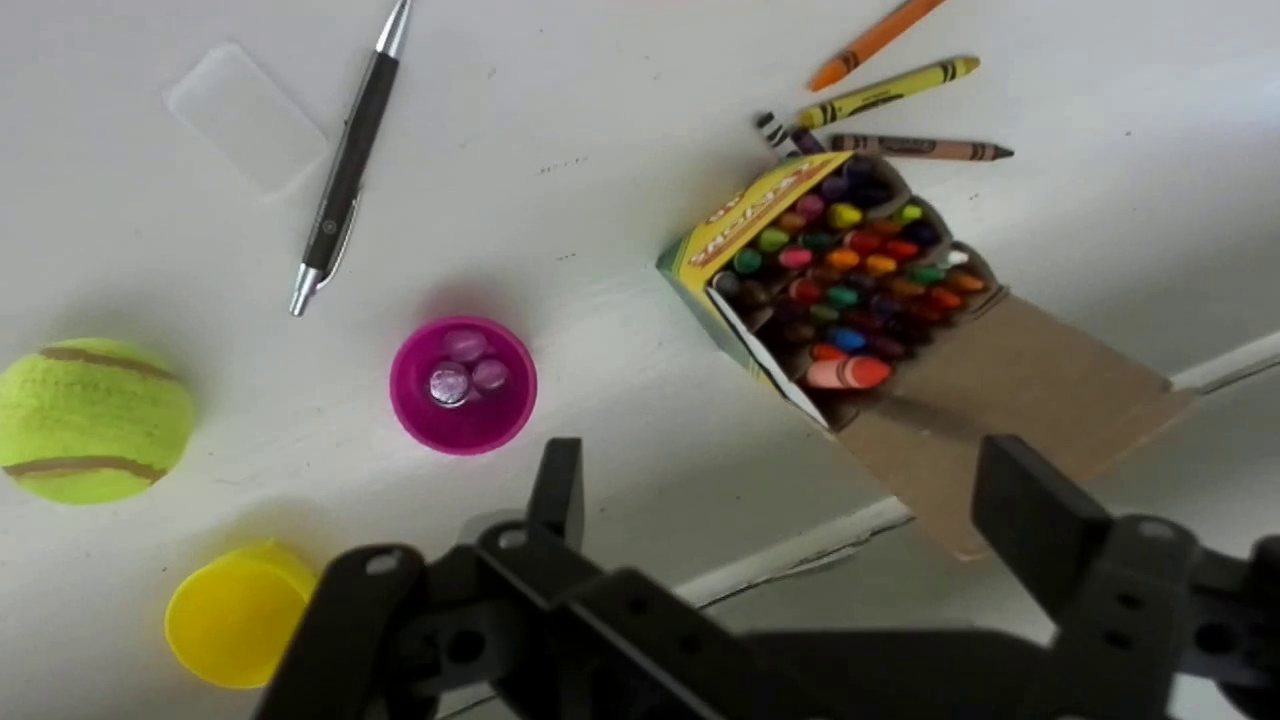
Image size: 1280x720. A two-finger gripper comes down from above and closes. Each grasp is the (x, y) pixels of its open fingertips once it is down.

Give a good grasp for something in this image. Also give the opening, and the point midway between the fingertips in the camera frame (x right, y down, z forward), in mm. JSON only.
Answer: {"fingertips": [[778, 403], [1004, 252]], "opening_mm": 89, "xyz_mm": [80, -12, 239]}

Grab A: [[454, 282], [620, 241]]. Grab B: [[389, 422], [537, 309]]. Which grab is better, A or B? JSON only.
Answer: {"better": "B", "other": "finger_hits_object"}

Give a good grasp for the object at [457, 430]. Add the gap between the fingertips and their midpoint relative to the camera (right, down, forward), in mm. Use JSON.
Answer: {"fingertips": [[376, 349], [557, 390]], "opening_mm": 81, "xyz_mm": [-78, 2, 327]}

